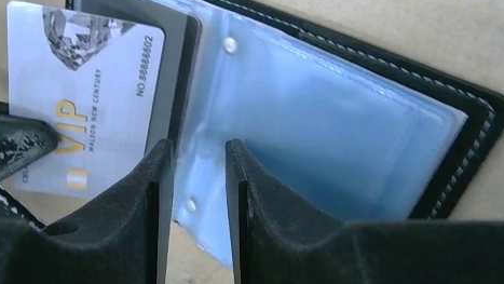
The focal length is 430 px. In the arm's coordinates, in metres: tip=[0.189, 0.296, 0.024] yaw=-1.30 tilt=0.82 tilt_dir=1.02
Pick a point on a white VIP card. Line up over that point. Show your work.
White VIP card: at (82, 98)
Going straight down, the gripper lands at: (213, 140)
Gap right in the image ≈ -0.046 m
Gap up in the image ≈ 0.012 m
Image right, in the arm's axes = (cos(yaw), sin(yaw)) = (cos(-1.30), sin(-1.30)) = (0.267, -0.964)
Image up, in the arm's axes = (-sin(yaw), cos(yaw)) = (0.964, 0.267)
Move = gap right × image right + gap up × image up = -0.046 × (0.267, -0.964) + 0.012 × (0.964, 0.267) = (-0.001, 0.048) m
New position = tip + move = (0.189, 0.296) + (-0.001, 0.048) = (0.188, 0.344) m
Length of the move = √((-0.001)² + 0.048²) = 0.048 m
Lined up to begin with (within 0.02 m)? 0.048 ≥ 0.02, so no
